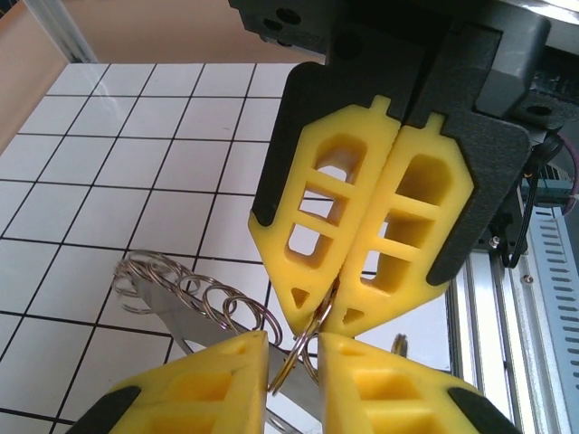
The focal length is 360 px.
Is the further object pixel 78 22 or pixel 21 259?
pixel 78 22

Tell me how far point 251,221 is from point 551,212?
18.80 inches

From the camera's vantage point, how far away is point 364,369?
7.2 centimetres

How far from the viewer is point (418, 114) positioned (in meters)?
0.075

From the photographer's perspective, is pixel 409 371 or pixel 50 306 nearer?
pixel 409 371

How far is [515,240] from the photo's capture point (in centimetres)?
40.6

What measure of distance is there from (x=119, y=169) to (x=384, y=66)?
1.819 feet

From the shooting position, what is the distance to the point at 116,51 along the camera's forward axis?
75.8 centimetres

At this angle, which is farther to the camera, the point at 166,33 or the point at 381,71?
the point at 166,33

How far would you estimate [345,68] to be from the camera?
76 mm

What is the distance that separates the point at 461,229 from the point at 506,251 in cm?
38.5

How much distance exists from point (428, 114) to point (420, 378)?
53 mm

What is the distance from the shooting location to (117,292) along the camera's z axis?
437 millimetres

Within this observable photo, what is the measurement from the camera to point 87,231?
497 millimetres

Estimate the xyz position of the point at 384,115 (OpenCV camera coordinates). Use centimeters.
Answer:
(2.1, -2.2, 7.7)

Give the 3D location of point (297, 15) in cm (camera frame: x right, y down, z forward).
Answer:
(0.2, -5.2, 9.1)

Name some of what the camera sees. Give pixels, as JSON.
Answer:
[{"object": "flat silvery metal strip", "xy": [194, 330]}]

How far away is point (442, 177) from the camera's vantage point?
82mm
